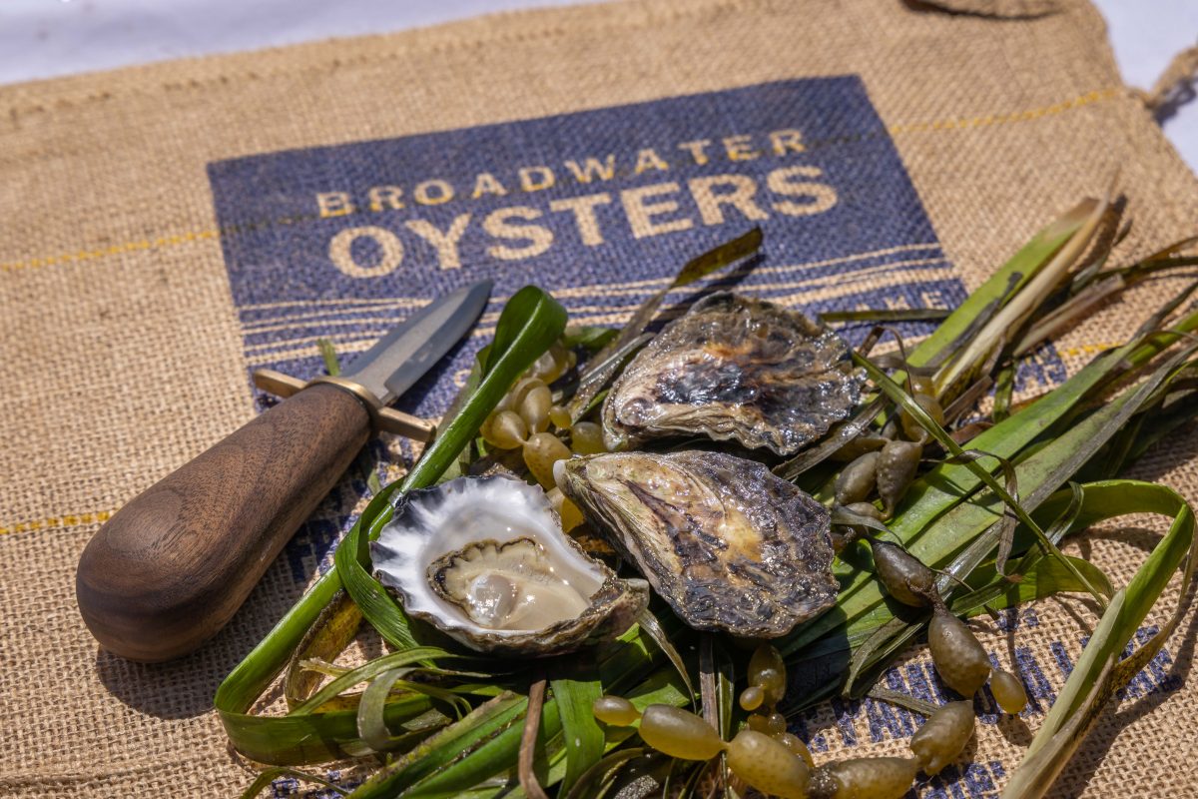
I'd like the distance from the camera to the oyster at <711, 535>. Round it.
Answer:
around 42 centimeters
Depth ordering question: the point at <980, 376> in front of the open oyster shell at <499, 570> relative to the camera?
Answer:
no
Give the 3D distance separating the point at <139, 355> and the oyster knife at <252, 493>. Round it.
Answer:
around 11 centimeters
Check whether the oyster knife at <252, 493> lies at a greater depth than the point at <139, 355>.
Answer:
no
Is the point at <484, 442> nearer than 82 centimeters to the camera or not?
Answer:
yes
